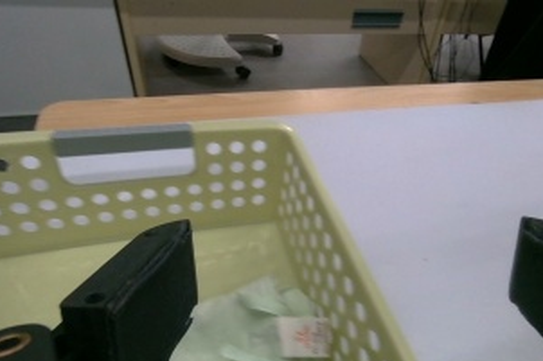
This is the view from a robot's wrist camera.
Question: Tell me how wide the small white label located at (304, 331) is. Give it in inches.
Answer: 1.0

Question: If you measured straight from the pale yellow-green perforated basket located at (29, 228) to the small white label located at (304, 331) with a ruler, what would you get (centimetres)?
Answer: 19.0

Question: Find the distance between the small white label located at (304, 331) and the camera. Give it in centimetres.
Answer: 20.8

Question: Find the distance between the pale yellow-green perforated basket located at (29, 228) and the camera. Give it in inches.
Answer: 9.8

